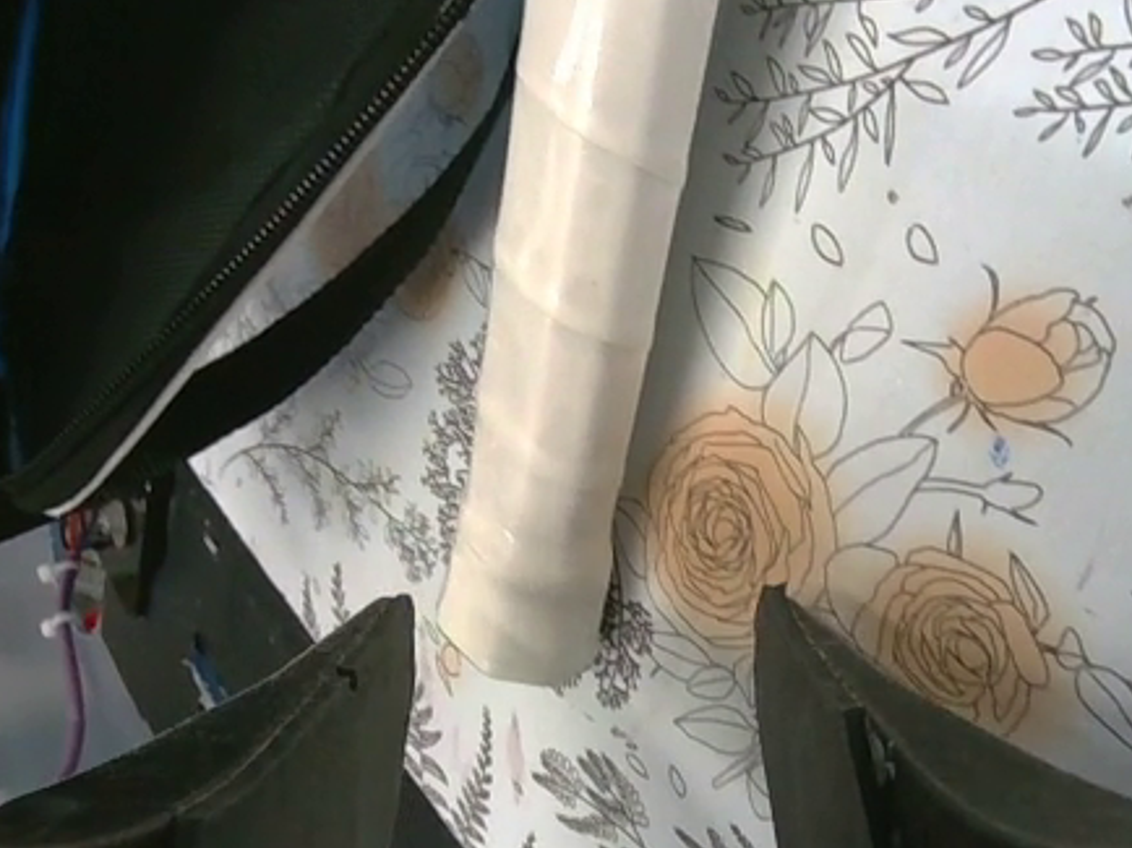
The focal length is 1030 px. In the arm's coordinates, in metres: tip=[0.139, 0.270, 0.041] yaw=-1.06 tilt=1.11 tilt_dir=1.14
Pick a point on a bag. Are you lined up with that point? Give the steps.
Bag: pixel (66, 84)
Where the gripper would land if lowered vertically: (721, 599)
Error right in the image ≈ -0.110 m
Error up in the image ≈ 0.095 m
Image right, in the arm's axes = (cos(yaw), sin(yaw)) = (cos(-1.06), sin(-1.06)) = (0.489, -0.872)
Image up, in the arm's axes = (-sin(yaw), cos(yaw)) = (0.872, 0.489)
Move = error right · image right + error up · image up = -0.110 · (0.489, -0.872) + 0.095 · (0.872, 0.489) = (0.029, 0.142) m
New position = tip + move = (0.139, 0.270) + (0.029, 0.142) = (0.168, 0.412) m
Length of the move = √(0.029² + 0.142²) = 0.145 m
Lined up (within 0.02 m)? 0.145 ≥ 0.02, so no
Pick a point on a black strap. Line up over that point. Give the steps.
Black strap: pixel (246, 384)
Where the gripper would land if lowered vertically: (721, 599)
Error right in the image ≈ -0.100 m
Error up in the image ≈ 0.037 m
Image right, in the arm's axes = (cos(yaw), sin(yaw)) = (cos(-1.06), sin(-1.06)) = (0.489, -0.872)
Image up, in the arm's axes = (-sin(yaw), cos(yaw)) = (0.872, 0.489)
Move = error right · image right + error up · image up = -0.100 · (0.489, -0.872) + 0.037 · (0.872, 0.489) = (-0.017, 0.105) m
New position = tip + move = (0.139, 0.270) + (-0.017, 0.105) = (0.122, 0.375) m
Length of the move = √((-0.017)² + 0.105²) = 0.106 m
Lined up before moving (within 0.02 m)? 0.106 ≥ 0.02, so no
